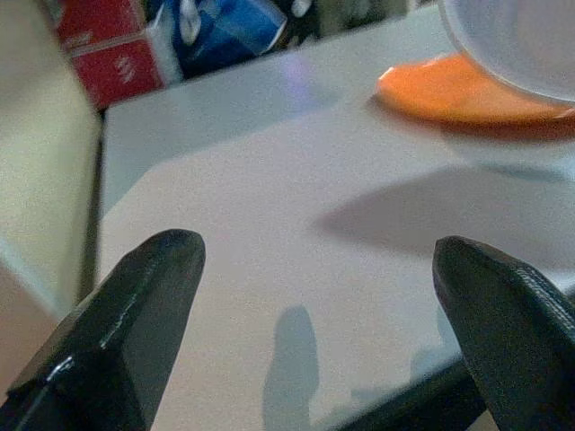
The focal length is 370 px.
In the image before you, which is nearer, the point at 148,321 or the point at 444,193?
the point at 148,321

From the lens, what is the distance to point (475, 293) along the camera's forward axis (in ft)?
0.27

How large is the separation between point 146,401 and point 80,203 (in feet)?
1.38

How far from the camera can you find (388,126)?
34.9 cm

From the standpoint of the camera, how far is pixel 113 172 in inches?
16.02

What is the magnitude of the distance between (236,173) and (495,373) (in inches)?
11.31

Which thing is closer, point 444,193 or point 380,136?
point 444,193

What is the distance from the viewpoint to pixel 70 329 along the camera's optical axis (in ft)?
0.20

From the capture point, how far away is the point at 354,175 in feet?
0.94

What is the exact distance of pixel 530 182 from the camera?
9.11 inches

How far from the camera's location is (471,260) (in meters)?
0.09

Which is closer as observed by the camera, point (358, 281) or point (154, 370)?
point (154, 370)

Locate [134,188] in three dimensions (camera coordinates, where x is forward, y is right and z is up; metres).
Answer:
(0.360, -0.153, 0.026)

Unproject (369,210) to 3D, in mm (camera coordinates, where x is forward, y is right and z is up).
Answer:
(244, 52, 3)

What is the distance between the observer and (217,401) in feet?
0.51

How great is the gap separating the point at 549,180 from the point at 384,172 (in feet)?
0.34

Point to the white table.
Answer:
[269,224]

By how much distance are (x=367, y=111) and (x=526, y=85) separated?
7.24 inches
